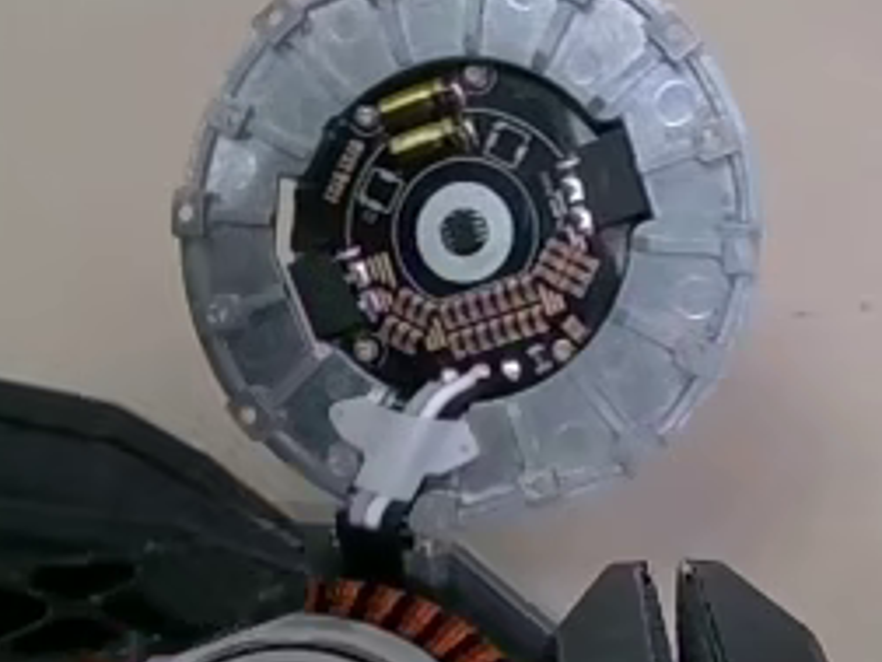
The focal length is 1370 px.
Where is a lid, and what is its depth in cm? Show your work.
Position in the image: (470, 215)
Edges: (200, 334), (742, 126)
Apparent size = √((742 - 200)² + (334 - 126)²) = 581 px
Actual size ≈ 9.1 cm
Distance = focal length × actual size / apparent size = 1370 × 9.1 / 581 = 21.5 cm
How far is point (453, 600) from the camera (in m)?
0.21
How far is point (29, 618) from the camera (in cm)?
14.4
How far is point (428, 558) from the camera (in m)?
0.21
